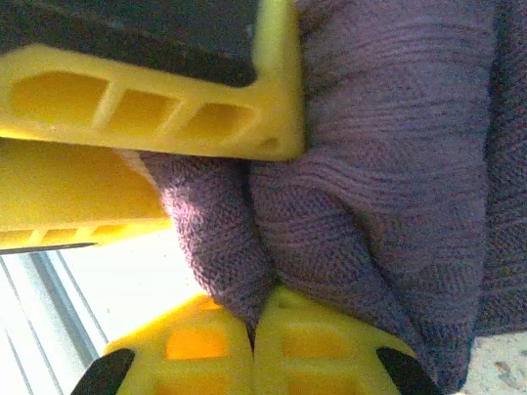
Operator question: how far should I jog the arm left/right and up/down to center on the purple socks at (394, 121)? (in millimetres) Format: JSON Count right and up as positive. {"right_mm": 23, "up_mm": 50}
